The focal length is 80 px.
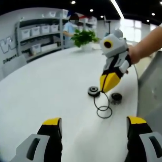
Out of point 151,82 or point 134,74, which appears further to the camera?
point 134,74

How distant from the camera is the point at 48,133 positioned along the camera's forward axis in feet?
0.221

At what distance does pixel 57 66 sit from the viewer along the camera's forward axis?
0.560 m

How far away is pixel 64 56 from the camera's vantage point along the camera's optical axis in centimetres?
81.4

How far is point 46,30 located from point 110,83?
2.434m

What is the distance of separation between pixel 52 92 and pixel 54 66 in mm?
331

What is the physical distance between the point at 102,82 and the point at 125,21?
17.123 ft

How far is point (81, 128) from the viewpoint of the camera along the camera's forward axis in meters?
0.166

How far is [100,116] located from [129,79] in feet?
0.832

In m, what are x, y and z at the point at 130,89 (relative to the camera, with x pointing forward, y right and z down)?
(0.260, 0.197, 0.035)

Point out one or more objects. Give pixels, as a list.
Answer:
- held ring (100,98)

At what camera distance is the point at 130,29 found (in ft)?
10.087

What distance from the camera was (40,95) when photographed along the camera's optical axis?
29.0 cm

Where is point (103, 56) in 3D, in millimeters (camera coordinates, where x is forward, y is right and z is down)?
(678, 203, -227)

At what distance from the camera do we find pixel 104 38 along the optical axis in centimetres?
19.6

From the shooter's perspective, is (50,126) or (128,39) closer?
(50,126)

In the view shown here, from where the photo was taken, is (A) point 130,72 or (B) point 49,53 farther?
(B) point 49,53

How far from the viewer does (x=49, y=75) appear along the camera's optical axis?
1.463 ft
